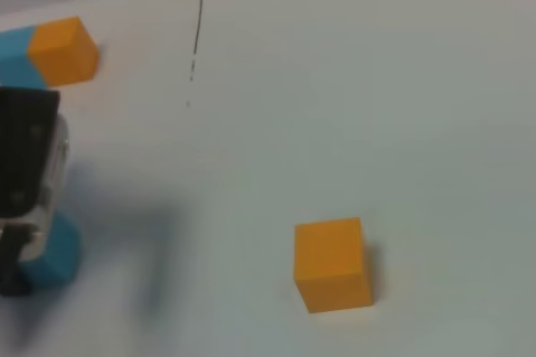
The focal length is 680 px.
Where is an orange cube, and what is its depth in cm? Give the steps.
Location: (334, 264)
Edge pixels: (326, 220), (337, 310)
Size in the image = √((337 − 326)² + (310 − 220)²) = 91 px
True size ≈ 4.7 cm
Distance = focal length × true size / size in the image = 680 × 4.7 / 91 = 35.1 cm
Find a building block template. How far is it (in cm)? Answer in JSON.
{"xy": [41, 52], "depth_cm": 48.3}
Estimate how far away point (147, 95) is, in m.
0.488
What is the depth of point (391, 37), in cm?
50.7
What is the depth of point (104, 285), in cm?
38.4
